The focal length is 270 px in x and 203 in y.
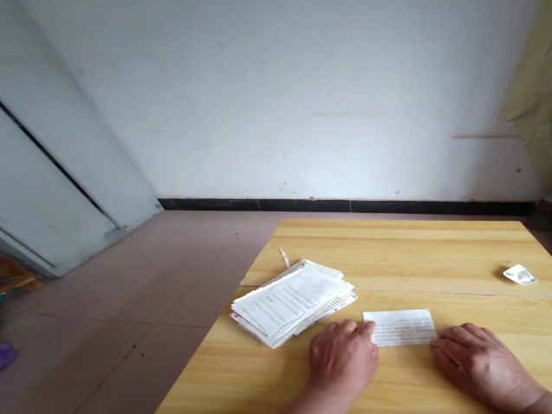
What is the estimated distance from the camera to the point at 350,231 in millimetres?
633

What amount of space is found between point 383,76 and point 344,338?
1472 millimetres

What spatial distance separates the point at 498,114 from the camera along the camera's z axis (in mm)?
1161

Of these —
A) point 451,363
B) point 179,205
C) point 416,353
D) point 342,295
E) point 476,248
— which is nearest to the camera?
point 451,363

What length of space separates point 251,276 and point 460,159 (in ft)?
4.554

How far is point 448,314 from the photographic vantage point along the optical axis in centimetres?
33.9

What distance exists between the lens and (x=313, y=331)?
366 millimetres

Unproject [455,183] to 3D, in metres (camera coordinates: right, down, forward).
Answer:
(0.991, -0.192, 1.395)

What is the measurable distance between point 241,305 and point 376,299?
0.721 feet

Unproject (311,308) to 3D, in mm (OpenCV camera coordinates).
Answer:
(49, 200, 385)

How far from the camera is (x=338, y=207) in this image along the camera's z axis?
5.788 feet

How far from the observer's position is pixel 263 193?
1.858 meters

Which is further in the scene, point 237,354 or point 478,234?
point 478,234

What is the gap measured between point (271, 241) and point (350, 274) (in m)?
0.229

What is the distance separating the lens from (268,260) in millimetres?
575

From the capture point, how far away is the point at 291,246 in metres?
0.615

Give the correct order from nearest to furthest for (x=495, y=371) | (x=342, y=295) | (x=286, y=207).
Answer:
(x=495, y=371) < (x=342, y=295) < (x=286, y=207)

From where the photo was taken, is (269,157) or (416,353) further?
(269,157)

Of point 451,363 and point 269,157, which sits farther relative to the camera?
point 269,157

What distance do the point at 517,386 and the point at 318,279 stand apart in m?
0.316

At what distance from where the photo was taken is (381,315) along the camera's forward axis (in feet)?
1.212

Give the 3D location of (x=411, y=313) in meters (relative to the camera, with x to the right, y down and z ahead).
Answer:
(0.203, 0.217, 0.359)

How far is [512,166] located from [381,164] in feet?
2.272
